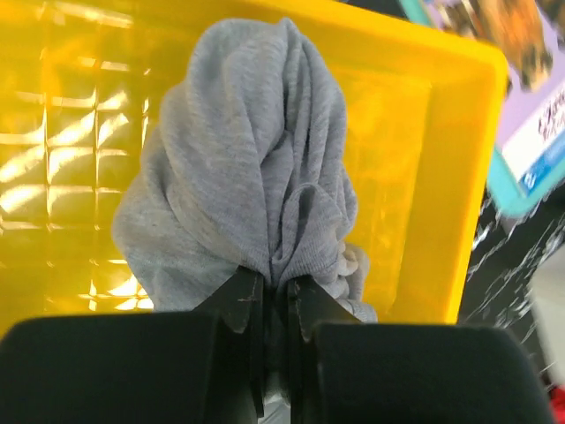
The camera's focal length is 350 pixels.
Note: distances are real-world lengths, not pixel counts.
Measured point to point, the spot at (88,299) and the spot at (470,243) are 28.6cm apart.
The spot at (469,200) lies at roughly 25.7cm from the camera.
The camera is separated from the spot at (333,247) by 11.0cm.
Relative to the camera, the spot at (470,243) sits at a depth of 26.6cm.
